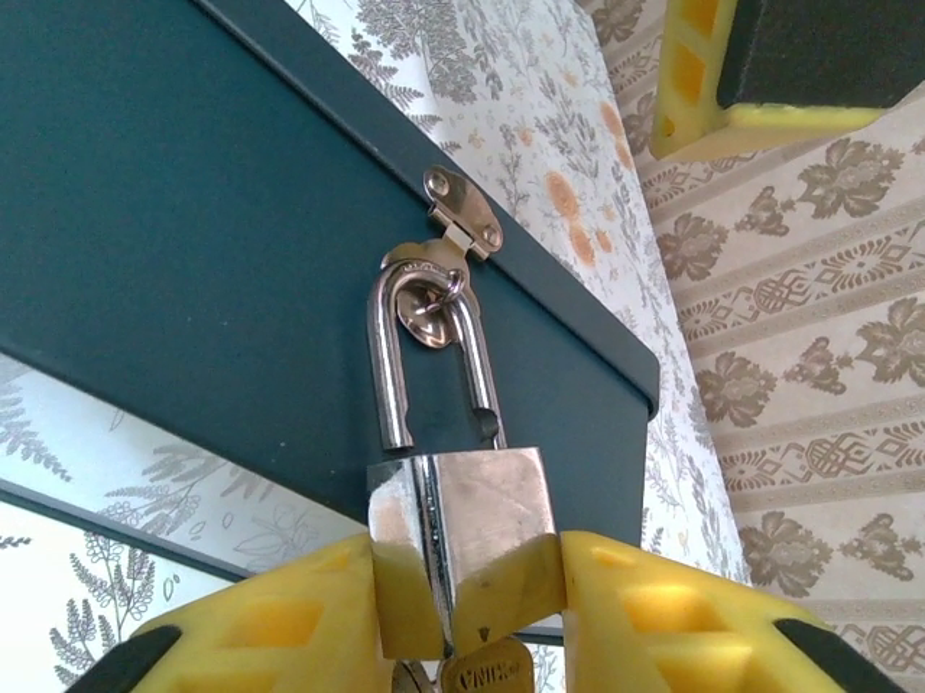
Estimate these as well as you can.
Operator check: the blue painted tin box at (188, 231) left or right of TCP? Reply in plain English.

To bring the tool in line with the blue painted tin box at (188, 231), nudge it left.

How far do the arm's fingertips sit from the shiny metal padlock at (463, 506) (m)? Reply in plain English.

The distance from the fingertips to the shiny metal padlock at (463, 506) is 0.015 metres.

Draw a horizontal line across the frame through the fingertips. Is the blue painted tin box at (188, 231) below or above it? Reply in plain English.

In the frame, the blue painted tin box at (188, 231) is above the fingertips.

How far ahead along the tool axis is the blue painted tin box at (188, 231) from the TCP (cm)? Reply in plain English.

Ignoring sideways offset, the blue painted tin box at (188, 231) is ahead of the fingertips along the tool axis by 1.3 centimetres.

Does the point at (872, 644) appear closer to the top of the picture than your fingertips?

No.

